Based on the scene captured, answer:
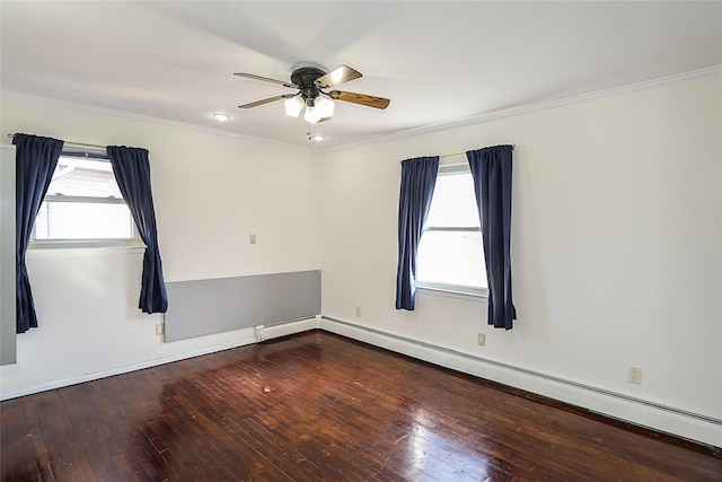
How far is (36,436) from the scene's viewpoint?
263cm

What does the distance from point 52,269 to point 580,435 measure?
14.5 feet

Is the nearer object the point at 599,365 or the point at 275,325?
the point at 599,365

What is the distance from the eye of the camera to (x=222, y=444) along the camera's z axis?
8.40 feet

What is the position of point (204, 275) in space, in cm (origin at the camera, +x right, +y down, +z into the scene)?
(-176, 39, 430)

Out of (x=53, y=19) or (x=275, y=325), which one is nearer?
(x=53, y=19)

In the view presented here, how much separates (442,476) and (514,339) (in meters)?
1.65

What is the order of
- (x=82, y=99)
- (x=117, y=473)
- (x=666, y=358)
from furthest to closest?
(x=82, y=99) > (x=666, y=358) > (x=117, y=473)

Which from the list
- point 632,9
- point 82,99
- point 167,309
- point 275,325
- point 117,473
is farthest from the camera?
point 275,325

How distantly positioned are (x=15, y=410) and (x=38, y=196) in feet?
5.55

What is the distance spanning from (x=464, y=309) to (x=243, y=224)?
2731 millimetres

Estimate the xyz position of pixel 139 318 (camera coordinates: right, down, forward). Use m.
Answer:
(-2.23, 0.78, 3.85)

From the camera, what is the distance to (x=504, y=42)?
2215mm

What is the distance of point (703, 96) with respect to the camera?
258 centimetres

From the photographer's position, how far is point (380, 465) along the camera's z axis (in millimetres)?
2330

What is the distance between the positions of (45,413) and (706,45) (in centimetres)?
512

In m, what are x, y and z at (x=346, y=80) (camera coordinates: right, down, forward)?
(-0.08, -0.94, 2.25)

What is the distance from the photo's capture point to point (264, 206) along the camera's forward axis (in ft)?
15.8

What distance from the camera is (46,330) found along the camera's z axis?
10.9 ft

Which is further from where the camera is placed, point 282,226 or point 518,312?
point 282,226

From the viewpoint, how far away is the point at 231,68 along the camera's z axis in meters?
2.59

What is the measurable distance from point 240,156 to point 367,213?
65.8 inches

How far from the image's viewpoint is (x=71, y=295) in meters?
3.44
